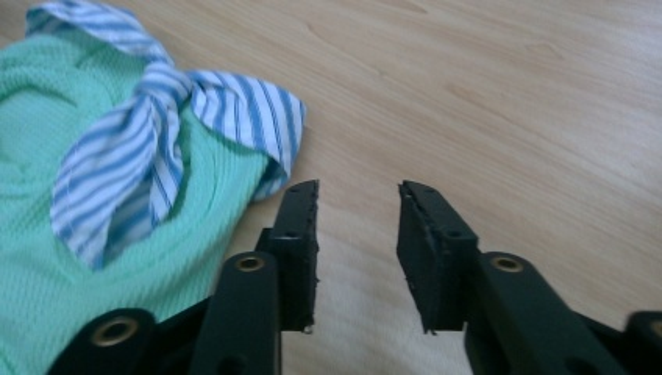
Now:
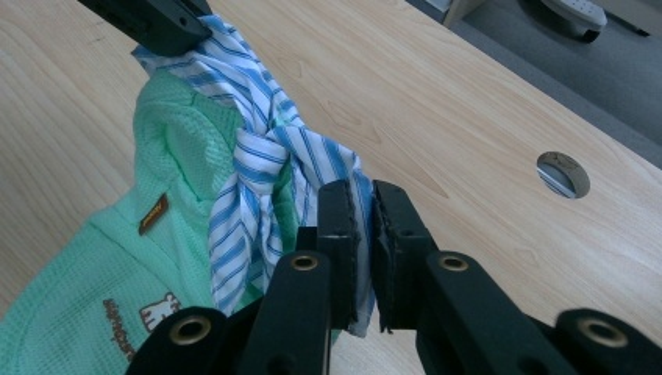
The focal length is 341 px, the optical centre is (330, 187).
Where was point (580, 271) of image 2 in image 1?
[614, 51]
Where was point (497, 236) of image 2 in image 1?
[499, 37]
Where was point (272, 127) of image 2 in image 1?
moved
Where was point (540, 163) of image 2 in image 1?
out of view
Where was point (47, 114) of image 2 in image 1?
out of view
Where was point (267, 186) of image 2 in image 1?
moved
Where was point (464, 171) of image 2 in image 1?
out of view
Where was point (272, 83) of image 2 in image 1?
moved
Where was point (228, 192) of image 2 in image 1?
moved
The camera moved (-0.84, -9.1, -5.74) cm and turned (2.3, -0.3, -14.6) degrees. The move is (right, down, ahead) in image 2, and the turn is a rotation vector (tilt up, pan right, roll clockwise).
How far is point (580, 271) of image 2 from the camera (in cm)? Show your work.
Same point in image 1: (614, 51)
Lens distortion: small
Corrected for the turn = (614, 51) rotated by (-2.3, 0.3, 14.6) degrees = (637, 141)
Shift in y = 141 - 271 = -130 px
Pixels from centre = 141 - 187 = -46 px
Depth = (focal length * move down - pixels from centre * move ahead) / shift = (341 * (-9.1) - (-46) * (-5.74)) / (-130) = (-3103.1 - 264.04) / (-130) = -3367.14 / (-130) = 25.9 cm
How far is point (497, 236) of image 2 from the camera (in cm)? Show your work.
Same point in image 1: (499, 37)
Lens distortion: small
Corrected for the turn = (499, 37) rotated by (-2.3, 0.3, 14.6) degrees = (529, 99)
Shift in y = 99 - 236 = -137 px
Pixels from centre = 99 - 187 = -88 px
Depth = (focal length * move down - pixels from centre * move ahead) / shift = (341 * (-9.1) - (-88) * (-5.74)) / (-137) = (-3103.1 - 505.12) / (-137) = -3608.22 / (-137) = 26.3 cm
